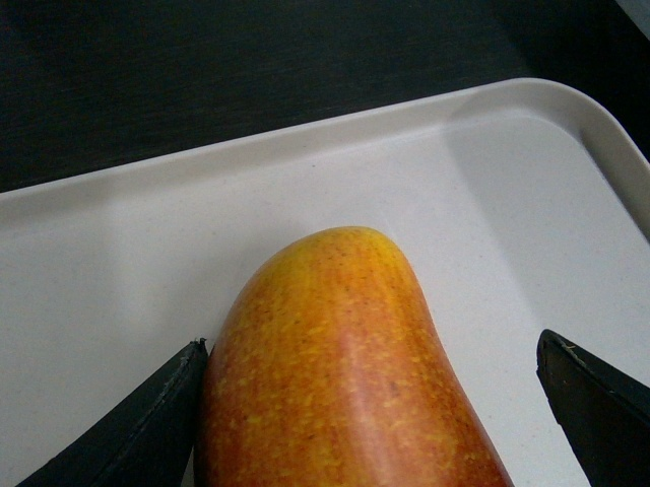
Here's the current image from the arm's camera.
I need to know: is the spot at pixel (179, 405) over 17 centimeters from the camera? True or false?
False

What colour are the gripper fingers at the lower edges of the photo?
The gripper fingers are black.

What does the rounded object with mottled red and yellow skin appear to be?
It appears to be a piece of fruit, most likely a mango.

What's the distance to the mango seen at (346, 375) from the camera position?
Roughly 7.4 centimeters from the viewpoint.

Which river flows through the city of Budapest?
The Danube

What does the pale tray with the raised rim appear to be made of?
Smooth plastic

